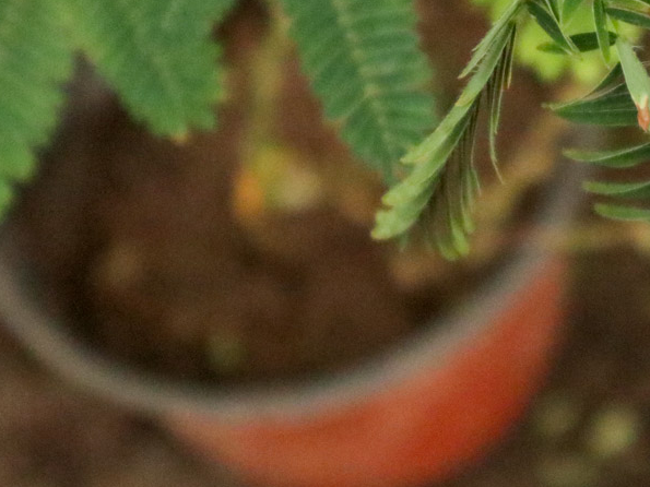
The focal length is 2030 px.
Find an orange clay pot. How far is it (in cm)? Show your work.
Pixel: (347, 408)
Opposite edges: (13, 334), (544, 373)
Span in the image = √((544 - 13)² + (373 - 334)²) = 532 px
Actual span ≈ 9.0 cm
Distance from the camera = focal length · actual span / span in the image = 2030 · 9.0 / 532 = 34.3 cm
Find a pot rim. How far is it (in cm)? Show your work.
Pixel: (261, 399)
Opposite edges: (30, 349), (560, 256)
Span in the image = √((560 - 30)² + (349 - 256)²) = 538 px
Actual span ≈ 8.8 cm
Distance from the camera = focal length · actual span / span in the image = 2030 · 8.8 / 538 = 33.2 cm
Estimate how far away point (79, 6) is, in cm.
25.4
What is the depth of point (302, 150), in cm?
35.1
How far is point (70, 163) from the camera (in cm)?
36.3
